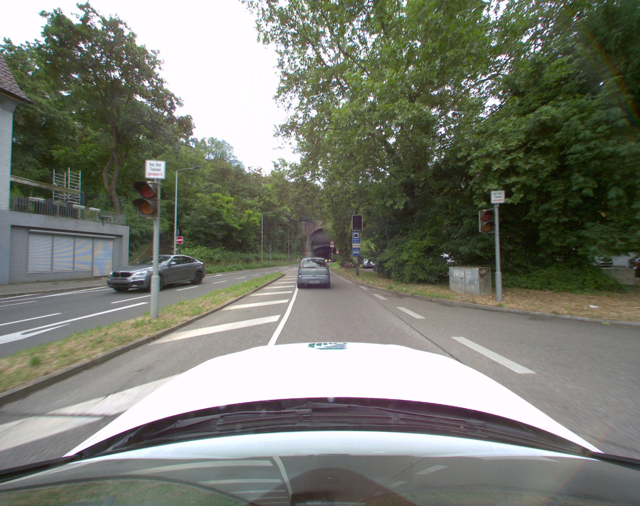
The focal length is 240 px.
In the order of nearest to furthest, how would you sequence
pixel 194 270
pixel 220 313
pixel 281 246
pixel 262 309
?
pixel 220 313 < pixel 262 309 < pixel 194 270 < pixel 281 246

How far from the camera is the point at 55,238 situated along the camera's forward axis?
573 inches

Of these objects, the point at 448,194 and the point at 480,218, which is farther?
the point at 448,194

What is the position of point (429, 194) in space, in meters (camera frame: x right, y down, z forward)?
(5.02, -2.68, 11.48)

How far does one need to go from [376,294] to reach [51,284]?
17539 mm

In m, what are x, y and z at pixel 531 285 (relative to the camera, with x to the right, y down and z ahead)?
(7.76, 1.26, 8.98)

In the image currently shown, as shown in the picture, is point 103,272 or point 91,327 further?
point 103,272

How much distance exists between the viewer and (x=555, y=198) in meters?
7.50

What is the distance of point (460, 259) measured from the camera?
11685 mm

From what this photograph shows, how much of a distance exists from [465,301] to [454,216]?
3.99 m

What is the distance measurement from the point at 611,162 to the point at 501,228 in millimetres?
3514

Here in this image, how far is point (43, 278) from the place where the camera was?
1400cm

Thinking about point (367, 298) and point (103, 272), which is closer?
point (367, 298)

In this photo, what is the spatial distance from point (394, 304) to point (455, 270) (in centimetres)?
337

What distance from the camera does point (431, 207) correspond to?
1224 centimetres

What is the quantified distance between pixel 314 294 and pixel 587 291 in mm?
9242

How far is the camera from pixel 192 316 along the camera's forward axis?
6010mm

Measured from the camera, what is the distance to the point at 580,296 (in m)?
7.47

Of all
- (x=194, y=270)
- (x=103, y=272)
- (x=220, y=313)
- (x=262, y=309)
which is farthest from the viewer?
(x=103, y=272)

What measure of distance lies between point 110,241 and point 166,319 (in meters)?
17.5

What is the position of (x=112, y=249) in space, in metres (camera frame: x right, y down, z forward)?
(-15.67, -0.17, 17.73)

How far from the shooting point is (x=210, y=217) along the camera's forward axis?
27.4m

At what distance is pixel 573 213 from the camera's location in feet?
25.6
